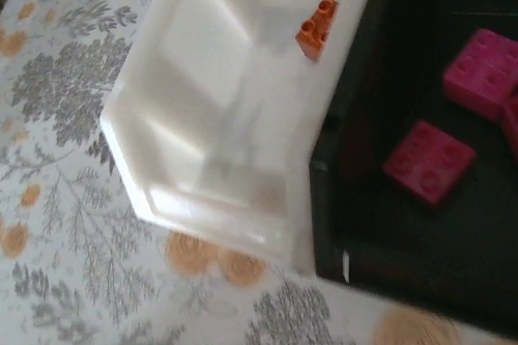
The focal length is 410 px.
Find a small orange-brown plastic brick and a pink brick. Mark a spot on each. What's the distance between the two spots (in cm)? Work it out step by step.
Small orange-brown plastic brick: at (313, 33), depth ≈ 23.8 cm
Pink brick: at (492, 62), depth ≈ 19.3 cm
Gap in the image plane ≈ 9.0 cm
Depth gap = 23.8 - 19.3 = 4.5 cm
Total distance = sqrt(gap in the image plane^2 + depth gap^2) = sqrt(9.0^2 + 4.5^2) = 10.1 cm
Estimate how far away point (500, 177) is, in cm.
19.7
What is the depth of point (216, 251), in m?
0.254
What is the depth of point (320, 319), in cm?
21.7
